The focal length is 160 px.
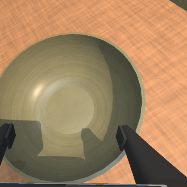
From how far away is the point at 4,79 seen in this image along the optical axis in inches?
7.07

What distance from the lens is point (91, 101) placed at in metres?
0.209

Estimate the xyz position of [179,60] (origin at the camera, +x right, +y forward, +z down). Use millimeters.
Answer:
(109, 227, -43)

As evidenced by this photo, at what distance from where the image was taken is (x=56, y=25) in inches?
10.75

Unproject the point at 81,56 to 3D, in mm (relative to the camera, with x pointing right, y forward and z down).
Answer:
(-17, 211, -50)

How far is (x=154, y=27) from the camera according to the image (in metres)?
0.250

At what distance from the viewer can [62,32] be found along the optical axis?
0.265m

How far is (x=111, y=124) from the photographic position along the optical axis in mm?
186

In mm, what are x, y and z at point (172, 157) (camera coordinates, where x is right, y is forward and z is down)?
(81, 184, 67)

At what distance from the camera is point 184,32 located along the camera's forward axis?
24.2 cm

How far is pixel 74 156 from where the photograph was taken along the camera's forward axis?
0.173 meters

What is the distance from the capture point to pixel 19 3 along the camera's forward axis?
30.8 cm
